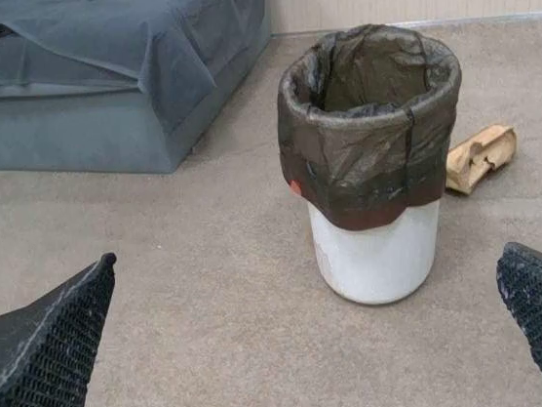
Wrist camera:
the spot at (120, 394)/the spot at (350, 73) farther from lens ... the spot at (350, 73)
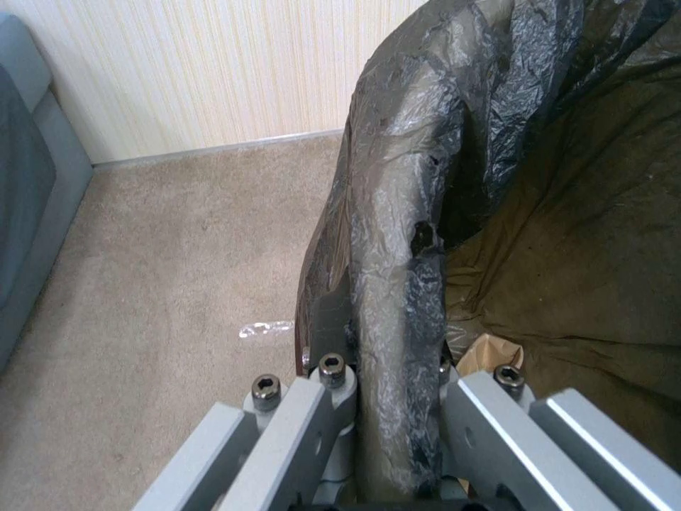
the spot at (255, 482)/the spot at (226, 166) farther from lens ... the spot at (226, 166)
